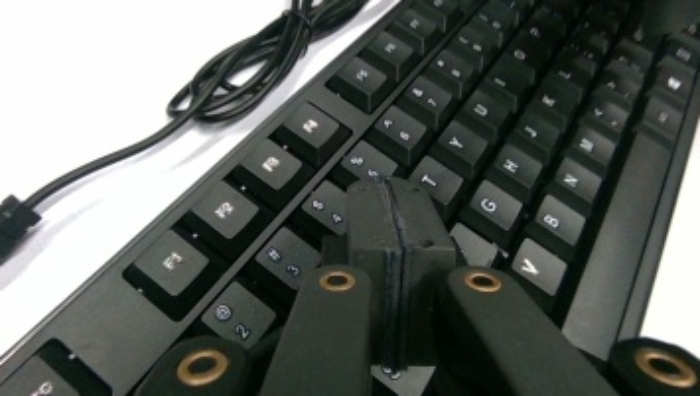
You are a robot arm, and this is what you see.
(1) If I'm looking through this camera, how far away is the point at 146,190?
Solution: 139 mm
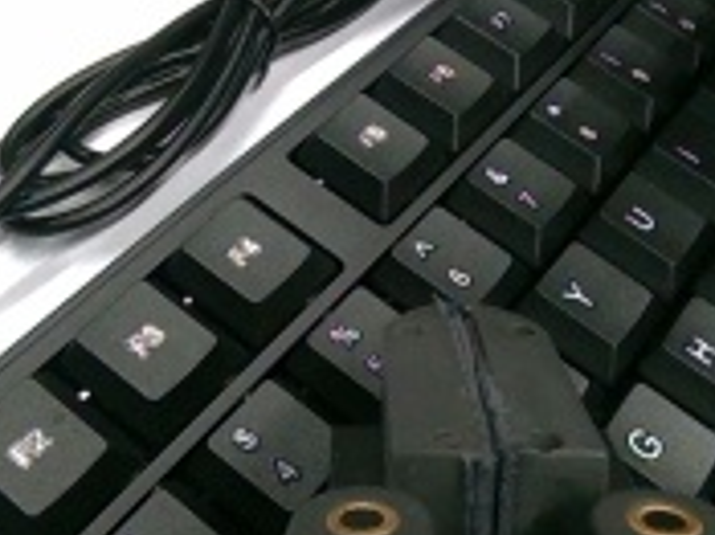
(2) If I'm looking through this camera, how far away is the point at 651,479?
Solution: 113 mm
